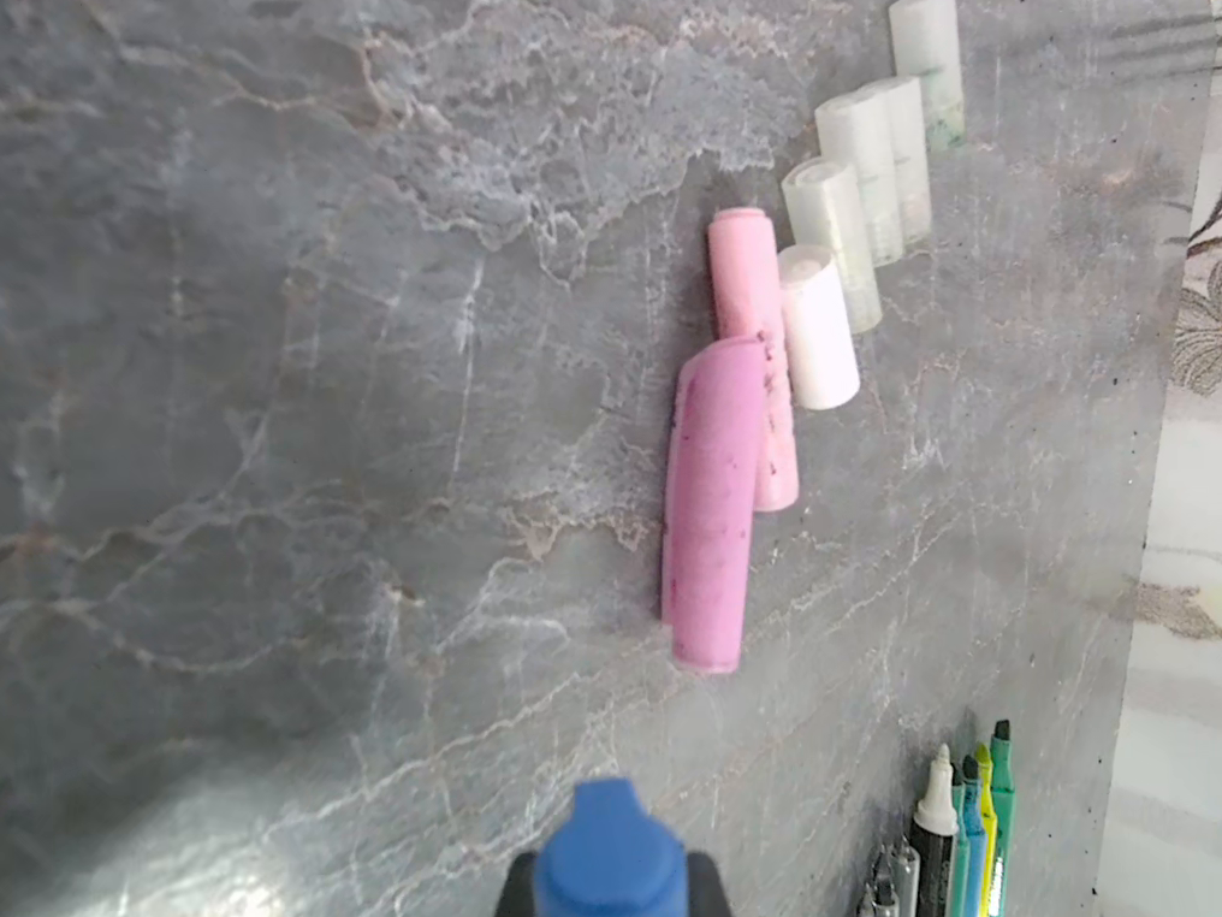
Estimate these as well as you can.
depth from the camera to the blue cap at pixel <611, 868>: 6.2 centimetres
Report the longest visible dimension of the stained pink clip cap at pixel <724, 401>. 5.7 centimetres
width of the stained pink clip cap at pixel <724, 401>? 1.6 centimetres
